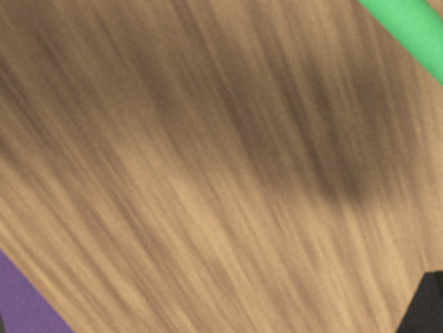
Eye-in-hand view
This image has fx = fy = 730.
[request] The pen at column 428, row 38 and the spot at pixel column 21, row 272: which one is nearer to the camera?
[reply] the pen at column 428, row 38
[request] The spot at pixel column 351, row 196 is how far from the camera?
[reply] 15.8 centimetres
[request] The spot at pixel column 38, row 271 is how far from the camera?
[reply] 16.8 centimetres
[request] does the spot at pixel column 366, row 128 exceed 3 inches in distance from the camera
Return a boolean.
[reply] true
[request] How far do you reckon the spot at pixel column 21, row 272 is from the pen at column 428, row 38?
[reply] 10.4 centimetres
